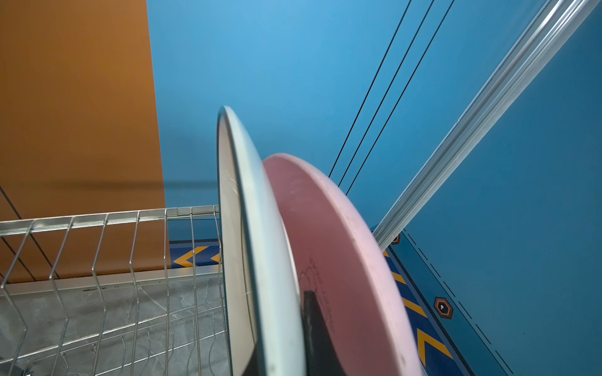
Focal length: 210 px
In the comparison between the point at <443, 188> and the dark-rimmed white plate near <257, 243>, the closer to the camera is the dark-rimmed white plate near <257, 243>.
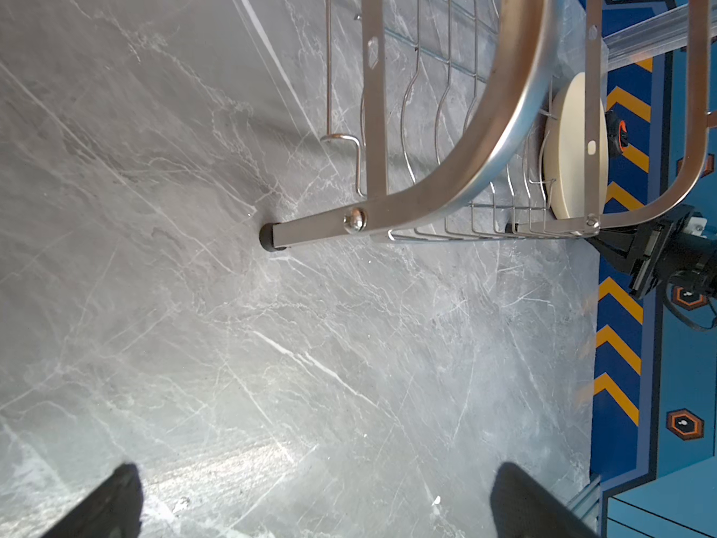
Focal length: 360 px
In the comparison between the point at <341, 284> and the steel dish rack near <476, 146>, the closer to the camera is the steel dish rack near <476, 146>.
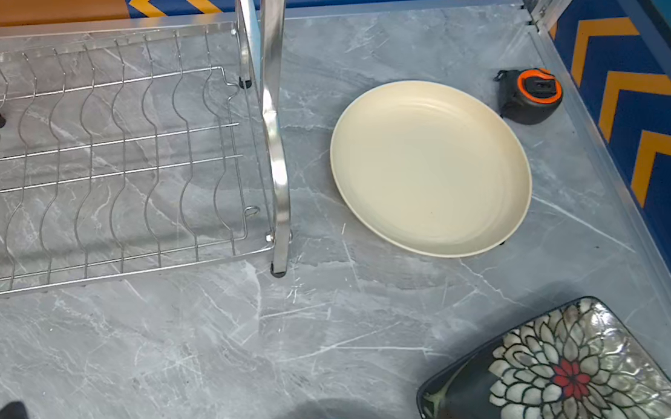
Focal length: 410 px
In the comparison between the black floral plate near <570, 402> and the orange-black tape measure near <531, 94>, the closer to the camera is the black floral plate.
